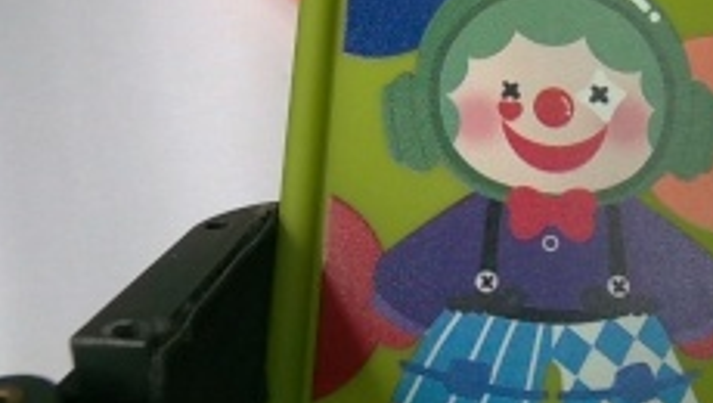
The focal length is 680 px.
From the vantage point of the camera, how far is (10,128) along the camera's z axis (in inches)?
8.50

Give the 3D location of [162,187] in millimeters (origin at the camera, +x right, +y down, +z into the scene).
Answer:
(-53, -4, 201)

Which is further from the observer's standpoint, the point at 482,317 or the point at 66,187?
the point at 66,187

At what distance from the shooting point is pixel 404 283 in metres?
0.080

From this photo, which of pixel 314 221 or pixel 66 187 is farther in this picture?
pixel 66 187

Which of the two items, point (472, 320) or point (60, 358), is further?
point (60, 358)

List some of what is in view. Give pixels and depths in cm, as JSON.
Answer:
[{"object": "green case", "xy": [547, 206], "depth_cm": 8.0}]

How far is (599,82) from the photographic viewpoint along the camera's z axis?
0.082m

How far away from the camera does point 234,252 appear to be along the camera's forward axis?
0.078 metres

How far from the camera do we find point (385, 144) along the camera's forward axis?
85mm

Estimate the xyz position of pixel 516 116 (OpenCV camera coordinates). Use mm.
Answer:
(20, -11, 83)

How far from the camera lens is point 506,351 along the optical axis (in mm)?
76

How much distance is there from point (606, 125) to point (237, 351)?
5.1 cm

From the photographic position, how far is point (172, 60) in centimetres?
21.3

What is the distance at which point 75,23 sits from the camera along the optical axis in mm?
223

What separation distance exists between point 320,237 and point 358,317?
1.1 cm
